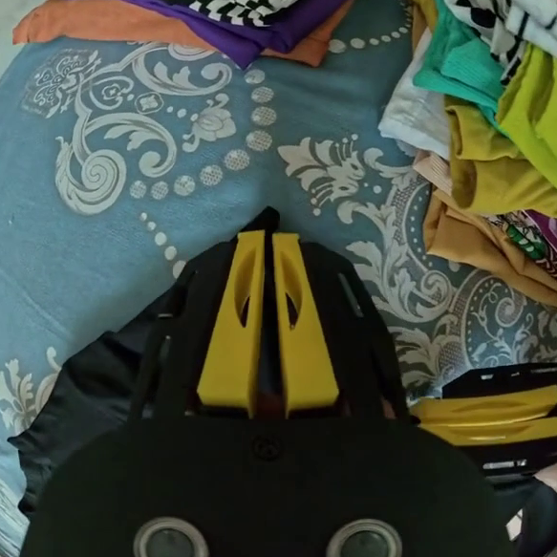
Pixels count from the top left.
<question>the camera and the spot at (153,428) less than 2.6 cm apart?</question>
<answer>nope</answer>
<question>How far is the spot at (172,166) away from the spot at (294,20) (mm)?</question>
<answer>186 mm</answer>
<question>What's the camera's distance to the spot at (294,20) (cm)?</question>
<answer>17.2 cm</answer>
